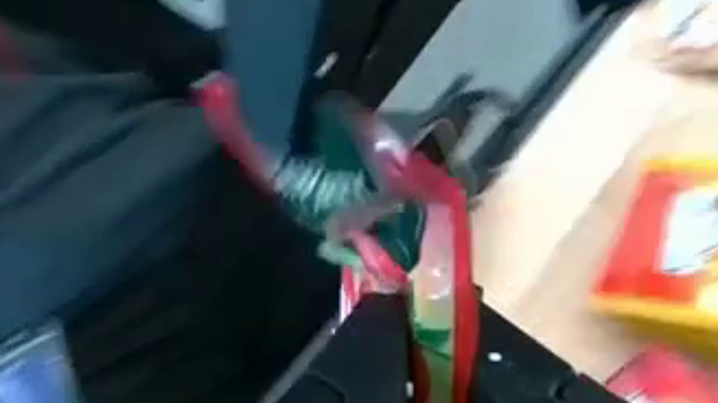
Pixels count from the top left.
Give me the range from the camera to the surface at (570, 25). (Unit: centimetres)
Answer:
roughly 38.4 cm
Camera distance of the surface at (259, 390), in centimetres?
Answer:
roughly 28.6 cm
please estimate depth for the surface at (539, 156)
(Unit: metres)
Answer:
roughly 0.319 m
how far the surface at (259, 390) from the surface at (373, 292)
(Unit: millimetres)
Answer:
roughly 197 mm
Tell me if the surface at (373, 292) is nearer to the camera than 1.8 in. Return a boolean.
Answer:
false
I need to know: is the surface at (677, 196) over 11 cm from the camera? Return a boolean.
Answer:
true
